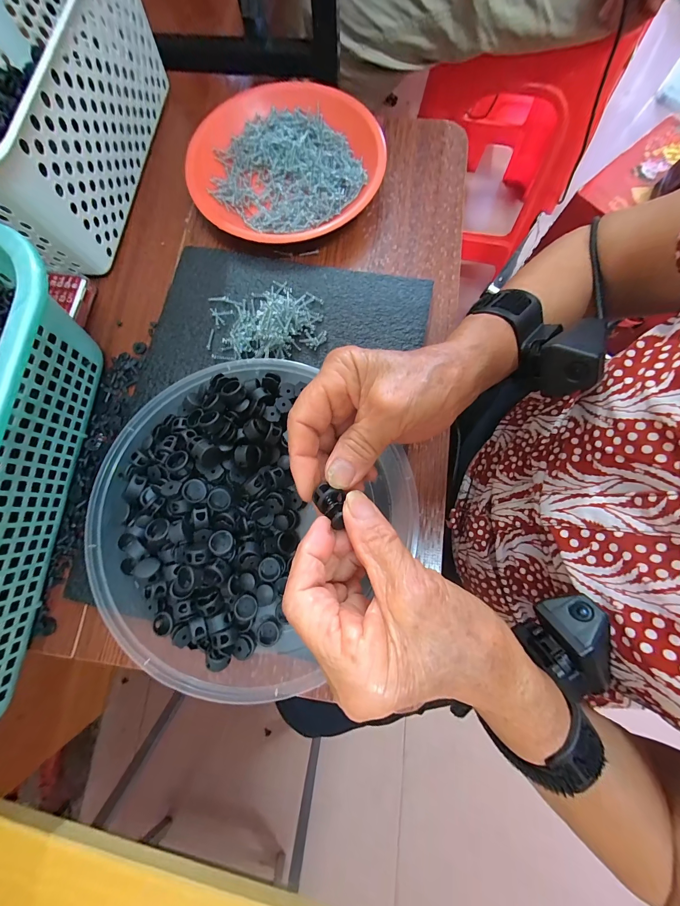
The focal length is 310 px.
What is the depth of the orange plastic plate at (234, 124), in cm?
31.7
